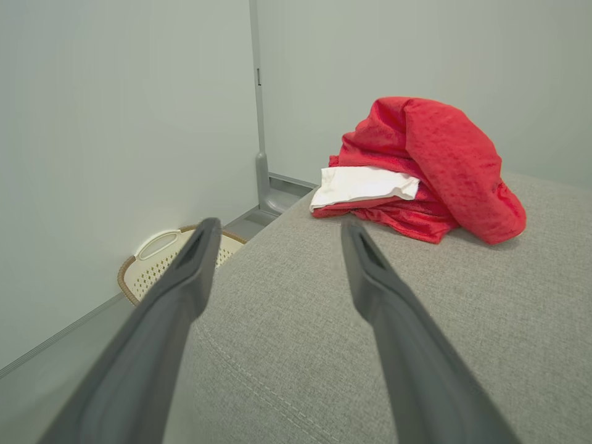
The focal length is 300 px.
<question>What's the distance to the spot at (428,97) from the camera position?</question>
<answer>It's about 76.4 centimetres away.</answer>
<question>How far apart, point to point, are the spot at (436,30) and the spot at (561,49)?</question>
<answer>About 24.4 centimetres apart.</answer>
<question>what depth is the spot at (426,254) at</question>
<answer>31.2 centimetres, roughly.</answer>
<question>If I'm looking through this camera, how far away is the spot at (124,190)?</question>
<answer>That's 55.7 centimetres.</answer>
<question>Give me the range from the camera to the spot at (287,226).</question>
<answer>Roughly 37.8 centimetres from the viewpoint.</answer>
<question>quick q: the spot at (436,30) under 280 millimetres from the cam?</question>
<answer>no</answer>
